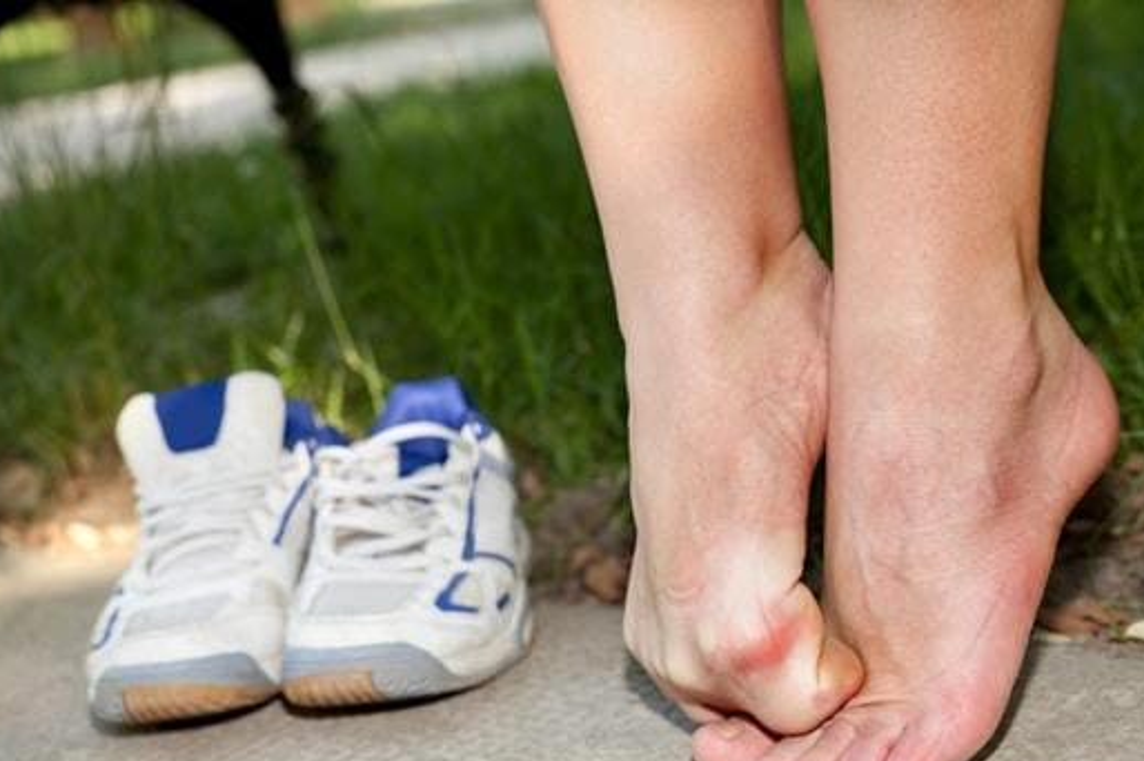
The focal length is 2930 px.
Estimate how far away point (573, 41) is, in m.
1.187
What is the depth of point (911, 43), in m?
1.115
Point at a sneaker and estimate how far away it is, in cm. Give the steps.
Position in the image: (208, 550)
Opposite edges: (163, 719), (252, 372)
Apparent span = √((252 − 163)² + (719 − 372)²) = 358 px
Real span ≈ 16.5 cm
Distance = focal length × real span ÷ apparent span = 2930 × 16.5 ÷ 358 = 135.0 cm
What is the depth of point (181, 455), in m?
1.387
